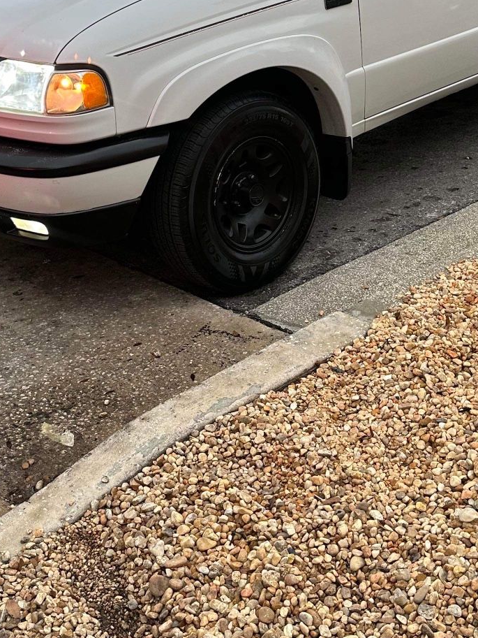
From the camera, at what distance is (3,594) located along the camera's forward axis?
2740 millimetres

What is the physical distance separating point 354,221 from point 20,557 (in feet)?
8.79

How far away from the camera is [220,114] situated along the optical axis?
3.79 meters

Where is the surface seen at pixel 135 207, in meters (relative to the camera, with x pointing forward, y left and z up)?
(3.75, 0.38, 0.42)

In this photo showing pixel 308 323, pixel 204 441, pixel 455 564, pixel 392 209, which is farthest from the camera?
pixel 392 209

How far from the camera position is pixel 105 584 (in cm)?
275

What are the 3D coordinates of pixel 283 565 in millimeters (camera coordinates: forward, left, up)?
(2691, -118, -632)

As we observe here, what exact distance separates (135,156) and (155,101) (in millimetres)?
208

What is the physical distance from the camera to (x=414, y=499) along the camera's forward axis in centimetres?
286

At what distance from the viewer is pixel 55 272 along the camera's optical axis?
4636 mm

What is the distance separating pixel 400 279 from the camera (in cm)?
422

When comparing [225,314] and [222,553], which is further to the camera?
[225,314]

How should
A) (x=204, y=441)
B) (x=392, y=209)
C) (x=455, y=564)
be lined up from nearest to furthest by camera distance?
(x=455, y=564)
(x=204, y=441)
(x=392, y=209)

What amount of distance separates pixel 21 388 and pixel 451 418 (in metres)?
1.56

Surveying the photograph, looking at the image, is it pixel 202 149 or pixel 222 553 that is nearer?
pixel 222 553

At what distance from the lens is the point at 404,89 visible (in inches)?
183

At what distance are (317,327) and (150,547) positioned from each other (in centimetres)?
129

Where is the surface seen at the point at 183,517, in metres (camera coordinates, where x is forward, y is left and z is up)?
(2.91, 0.15, -0.55)

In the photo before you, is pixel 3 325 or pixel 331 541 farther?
pixel 3 325

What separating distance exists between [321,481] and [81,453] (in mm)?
829

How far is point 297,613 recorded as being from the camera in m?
2.55

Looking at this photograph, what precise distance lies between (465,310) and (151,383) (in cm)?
120

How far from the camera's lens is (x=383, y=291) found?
412cm
